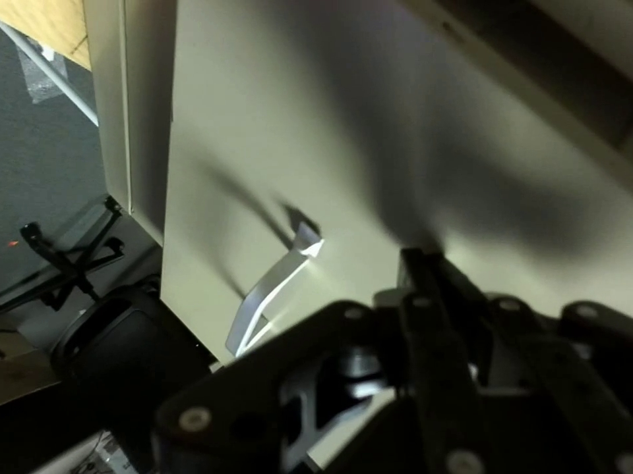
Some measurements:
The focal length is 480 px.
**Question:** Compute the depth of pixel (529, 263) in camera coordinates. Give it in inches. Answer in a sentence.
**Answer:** I'd estimate 5.7 in.

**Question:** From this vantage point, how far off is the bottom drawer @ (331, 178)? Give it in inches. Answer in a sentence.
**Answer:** That's 7.2 in.

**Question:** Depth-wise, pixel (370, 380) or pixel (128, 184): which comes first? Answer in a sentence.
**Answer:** Pixel (370, 380) is closer.

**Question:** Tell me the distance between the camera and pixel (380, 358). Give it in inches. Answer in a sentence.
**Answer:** It's roughly 4.8 in from the lens.

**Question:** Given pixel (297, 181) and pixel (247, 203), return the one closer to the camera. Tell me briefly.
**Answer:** Pixel (297, 181), by the look of it.

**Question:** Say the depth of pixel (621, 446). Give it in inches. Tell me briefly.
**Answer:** Roughly 2.8 in from the viewpoint.

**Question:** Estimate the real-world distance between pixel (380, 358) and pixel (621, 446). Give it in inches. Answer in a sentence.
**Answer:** They're about 2.3 in apart.

